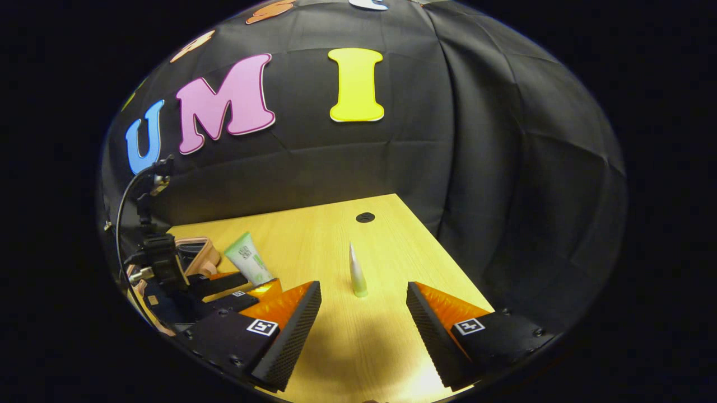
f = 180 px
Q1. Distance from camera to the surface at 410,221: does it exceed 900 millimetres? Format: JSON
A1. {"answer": false}

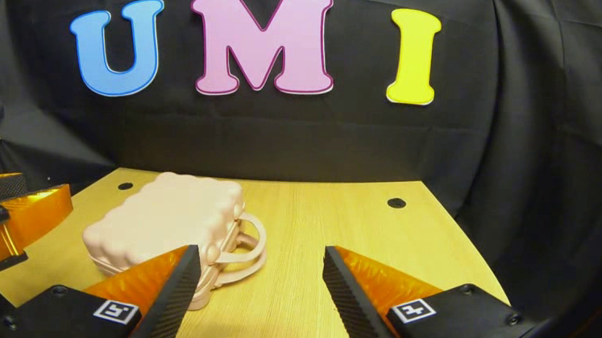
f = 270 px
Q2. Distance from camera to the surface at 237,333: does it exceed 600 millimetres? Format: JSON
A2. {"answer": false}

